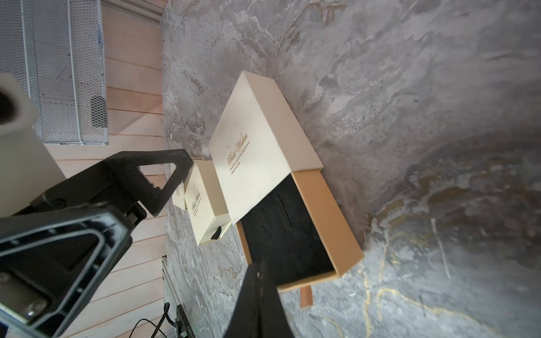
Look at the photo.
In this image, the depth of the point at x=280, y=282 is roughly 139mm.
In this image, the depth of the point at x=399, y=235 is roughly 104mm.
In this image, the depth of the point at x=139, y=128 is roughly 567mm.
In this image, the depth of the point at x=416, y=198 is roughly 98mm.
